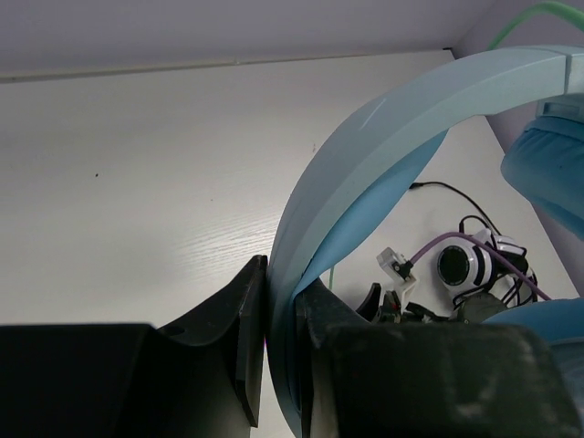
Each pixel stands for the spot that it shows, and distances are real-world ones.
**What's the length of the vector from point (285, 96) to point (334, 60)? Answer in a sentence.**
The distance is about 15.4 cm.

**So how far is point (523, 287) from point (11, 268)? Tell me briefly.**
Best guess: 74.9 cm.

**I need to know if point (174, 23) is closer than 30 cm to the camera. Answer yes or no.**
No

